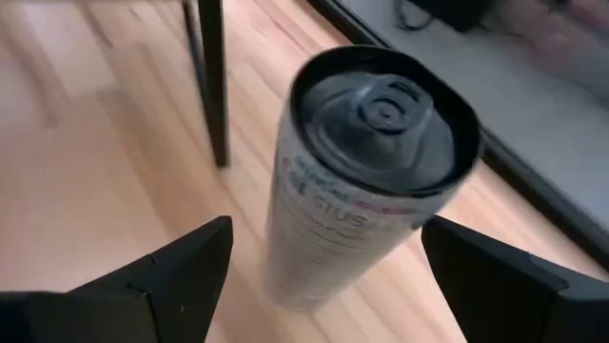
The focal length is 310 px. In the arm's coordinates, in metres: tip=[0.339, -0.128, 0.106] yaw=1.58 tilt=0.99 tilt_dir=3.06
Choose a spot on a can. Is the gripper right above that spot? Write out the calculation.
Can: pixel (379, 137)
Going straight down, the gripper lands at: (331, 226)
Gap right in the picture ≈ 0.006 m
Gap up in the picture ≈ 0.011 m
Picture right, in the arm's axes = (cos(yaw), sin(yaw)) = (cos(1.58), sin(1.58)) = (-0.009, 1.000)
Picture up, in the arm's axes = (-sin(yaw), cos(yaw)) = (-1.000, -0.009)
Move = gap right × picture right + gap up × picture up = 0.006 × (-0.009, 1.000) + 0.011 × (-1.000, -0.009) = (-0.011, 0.006) m
Target = tip + move = (0.339, -0.128) + (-0.011, 0.006) = (0.328, -0.122) m
Distance to move = √((-0.011)² + 0.006²) = 0.013 m
Lined up (within 0.02 m)? 0.013 < 0.02, so yes
